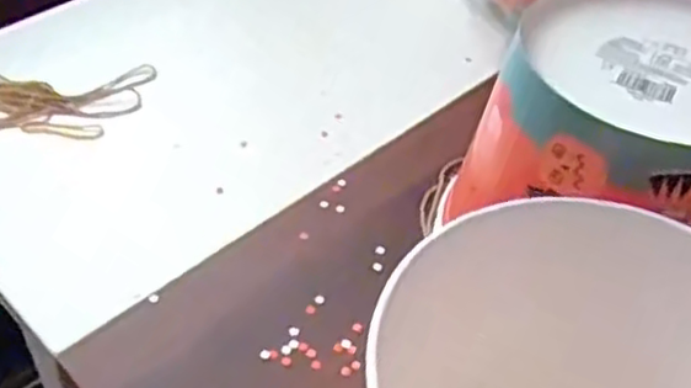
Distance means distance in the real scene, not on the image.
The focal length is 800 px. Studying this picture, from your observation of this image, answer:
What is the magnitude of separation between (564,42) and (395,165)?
160mm

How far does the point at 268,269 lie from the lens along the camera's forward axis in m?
0.469

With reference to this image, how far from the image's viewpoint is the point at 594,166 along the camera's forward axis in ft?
1.174

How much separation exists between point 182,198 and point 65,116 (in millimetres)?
120

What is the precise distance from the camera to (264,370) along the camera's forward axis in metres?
0.418

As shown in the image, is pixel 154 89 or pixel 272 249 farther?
pixel 154 89

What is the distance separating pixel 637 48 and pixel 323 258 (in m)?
0.205

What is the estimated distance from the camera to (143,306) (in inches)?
17.46

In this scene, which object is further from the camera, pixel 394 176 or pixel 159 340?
pixel 394 176

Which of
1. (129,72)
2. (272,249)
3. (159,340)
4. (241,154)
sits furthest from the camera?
(129,72)

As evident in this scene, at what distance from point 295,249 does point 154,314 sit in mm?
92

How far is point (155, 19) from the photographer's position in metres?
0.654

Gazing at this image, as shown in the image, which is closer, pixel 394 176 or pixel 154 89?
pixel 394 176

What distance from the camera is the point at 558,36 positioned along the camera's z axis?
0.403 meters

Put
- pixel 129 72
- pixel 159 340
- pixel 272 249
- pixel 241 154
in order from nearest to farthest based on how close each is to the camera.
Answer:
1. pixel 159 340
2. pixel 272 249
3. pixel 241 154
4. pixel 129 72

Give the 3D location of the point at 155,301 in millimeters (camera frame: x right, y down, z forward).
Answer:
(-107, 60, 448)

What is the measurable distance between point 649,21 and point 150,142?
32.1 centimetres

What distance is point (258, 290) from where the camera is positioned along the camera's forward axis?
1.499 ft

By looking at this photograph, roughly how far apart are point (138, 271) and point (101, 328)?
0.136 feet

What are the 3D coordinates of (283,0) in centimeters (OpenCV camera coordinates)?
(-5.3, -16.5, 68.7)

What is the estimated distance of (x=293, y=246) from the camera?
48.1cm

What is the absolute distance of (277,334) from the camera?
434mm

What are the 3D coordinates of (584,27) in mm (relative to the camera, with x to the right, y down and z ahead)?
(121, -84, 411)
